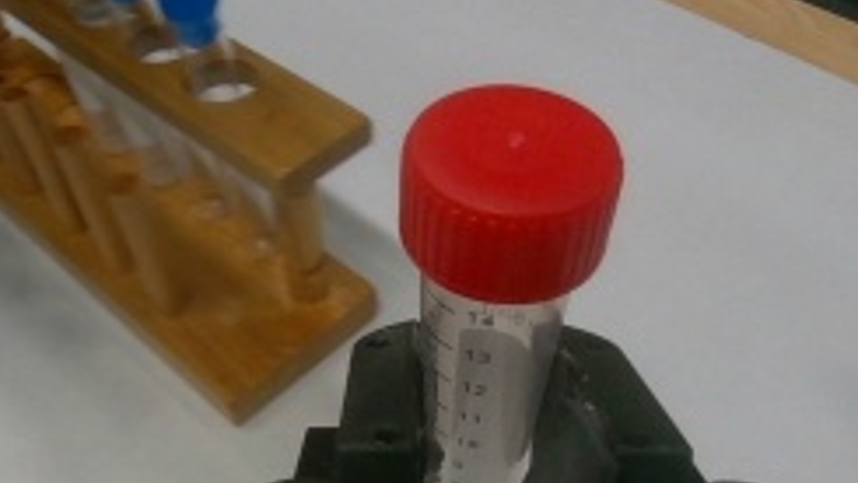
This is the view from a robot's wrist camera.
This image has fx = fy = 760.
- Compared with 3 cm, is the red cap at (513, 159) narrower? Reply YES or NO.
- YES
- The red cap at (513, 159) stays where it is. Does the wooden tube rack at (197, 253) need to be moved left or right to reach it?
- Right
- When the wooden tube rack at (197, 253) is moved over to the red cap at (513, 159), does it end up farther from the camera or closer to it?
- Closer
